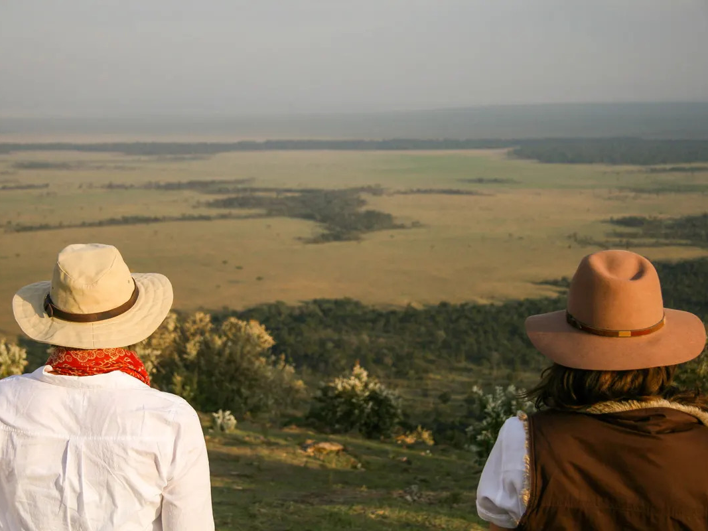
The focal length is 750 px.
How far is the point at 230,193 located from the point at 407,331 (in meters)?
21.3

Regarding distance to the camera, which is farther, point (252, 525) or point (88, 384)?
point (252, 525)

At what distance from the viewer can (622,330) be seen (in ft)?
6.10

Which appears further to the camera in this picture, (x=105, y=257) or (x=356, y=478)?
(x=356, y=478)

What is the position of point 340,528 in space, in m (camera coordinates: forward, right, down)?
(6.22, -0.11, 2.17)

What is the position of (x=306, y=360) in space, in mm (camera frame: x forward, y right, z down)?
(23175, -1475, 2935)

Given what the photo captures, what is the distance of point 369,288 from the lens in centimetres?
3171

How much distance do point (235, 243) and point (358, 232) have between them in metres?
6.55

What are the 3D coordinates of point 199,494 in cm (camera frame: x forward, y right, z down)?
(190, -39, 58)

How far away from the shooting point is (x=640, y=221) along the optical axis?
3810cm

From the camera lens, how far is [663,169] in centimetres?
4731

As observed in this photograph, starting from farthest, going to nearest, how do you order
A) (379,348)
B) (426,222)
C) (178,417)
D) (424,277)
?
(426,222) → (424,277) → (379,348) → (178,417)

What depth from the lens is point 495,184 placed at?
46530 millimetres

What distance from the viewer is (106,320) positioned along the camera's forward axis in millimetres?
2037

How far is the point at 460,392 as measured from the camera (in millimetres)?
18927

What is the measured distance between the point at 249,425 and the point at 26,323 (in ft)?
33.6

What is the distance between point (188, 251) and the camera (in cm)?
3483

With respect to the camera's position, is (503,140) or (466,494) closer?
(466,494)

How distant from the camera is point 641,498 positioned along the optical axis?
171cm

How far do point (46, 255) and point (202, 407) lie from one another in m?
21.7

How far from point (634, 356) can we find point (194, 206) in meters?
41.3

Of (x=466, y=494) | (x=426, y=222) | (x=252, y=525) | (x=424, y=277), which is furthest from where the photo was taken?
(x=426, y=222)

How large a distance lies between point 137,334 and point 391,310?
2761 cm
